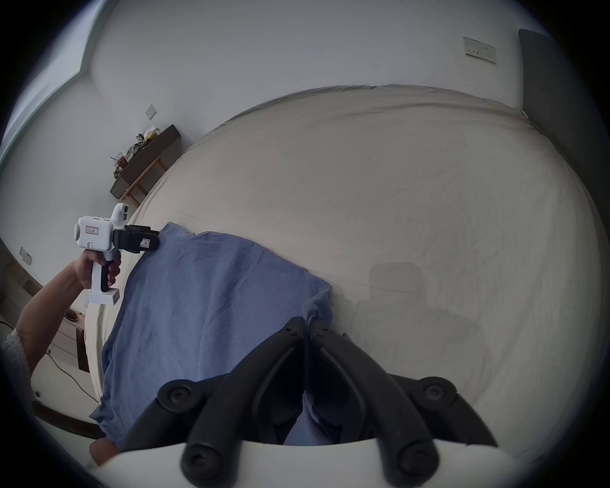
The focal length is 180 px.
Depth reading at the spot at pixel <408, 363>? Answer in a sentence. Relative to the camera, the spot at pixel <408, 363> sits at a depth of 0.109 metres.
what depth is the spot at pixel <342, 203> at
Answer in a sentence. The picture puts the spot at pixel <342, 203> at a depth of 0.224 metres.
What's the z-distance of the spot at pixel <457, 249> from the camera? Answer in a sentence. The estimated depth of the spot at pixel <457, 249> from the camera is 0.142 metres.
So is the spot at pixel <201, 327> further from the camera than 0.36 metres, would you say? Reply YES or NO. NO.
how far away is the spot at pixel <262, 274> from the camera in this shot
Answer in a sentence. The spot at pixel <262, 274> has a depth from the camera of 0.198 metres.
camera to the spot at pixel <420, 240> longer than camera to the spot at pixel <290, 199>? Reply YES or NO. NO.
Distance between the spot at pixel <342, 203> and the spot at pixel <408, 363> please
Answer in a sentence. The estimated distance from the spot at pixel <408, 363> to the spot at pixel <342, 203> is 0.191 metres.
